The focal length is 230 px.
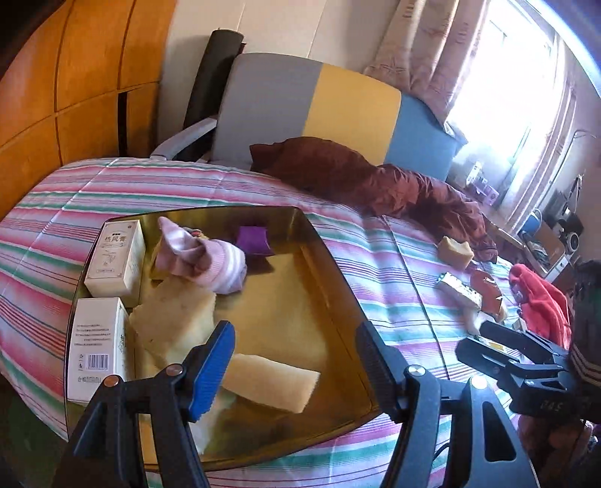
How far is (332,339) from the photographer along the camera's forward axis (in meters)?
0.246

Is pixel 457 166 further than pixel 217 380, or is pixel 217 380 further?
pixel 457 166

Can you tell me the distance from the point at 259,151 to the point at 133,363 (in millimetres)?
641

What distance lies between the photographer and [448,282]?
35.3 cm

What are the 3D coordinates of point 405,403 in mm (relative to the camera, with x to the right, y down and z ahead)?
(37, 47, 61)

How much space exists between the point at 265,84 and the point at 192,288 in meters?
0.941

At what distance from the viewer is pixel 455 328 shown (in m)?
0.301

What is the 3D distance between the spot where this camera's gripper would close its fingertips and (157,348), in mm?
114

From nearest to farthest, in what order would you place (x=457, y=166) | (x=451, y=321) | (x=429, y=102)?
(x=451, y=321)
(x=429, y=102)
(x=457, y=166)

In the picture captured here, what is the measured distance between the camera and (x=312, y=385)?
0.149 meters

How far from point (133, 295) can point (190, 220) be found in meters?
0.125

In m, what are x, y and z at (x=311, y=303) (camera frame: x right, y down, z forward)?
(0.020, 0.050, 0.275)

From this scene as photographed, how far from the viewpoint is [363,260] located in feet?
1.169

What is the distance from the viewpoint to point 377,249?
1.296 ft

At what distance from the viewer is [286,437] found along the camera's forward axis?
0.535 ft

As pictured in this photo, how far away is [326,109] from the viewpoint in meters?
0.799

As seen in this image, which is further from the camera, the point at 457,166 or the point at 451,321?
the point at 457,166

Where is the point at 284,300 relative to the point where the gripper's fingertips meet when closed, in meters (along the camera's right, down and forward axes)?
(-0.013, 0.010, 0.139)

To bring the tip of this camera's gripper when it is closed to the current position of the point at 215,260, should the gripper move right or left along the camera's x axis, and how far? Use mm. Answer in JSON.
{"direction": "left", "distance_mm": 74}

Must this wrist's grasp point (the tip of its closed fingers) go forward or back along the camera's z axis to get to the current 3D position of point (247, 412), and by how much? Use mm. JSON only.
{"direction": "forward", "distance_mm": 42}

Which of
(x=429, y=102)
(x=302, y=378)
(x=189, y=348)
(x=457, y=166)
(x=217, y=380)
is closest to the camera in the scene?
(x=217, y=380)

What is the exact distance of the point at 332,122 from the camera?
2.717 feet

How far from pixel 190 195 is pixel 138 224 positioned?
0.162 metres

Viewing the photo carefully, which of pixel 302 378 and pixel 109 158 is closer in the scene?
pixel 302 378

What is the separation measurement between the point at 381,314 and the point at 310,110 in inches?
34.21

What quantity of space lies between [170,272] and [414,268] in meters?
0.383

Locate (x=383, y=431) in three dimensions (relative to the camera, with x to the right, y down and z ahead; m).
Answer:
(0.090, 0.172, 0.176)
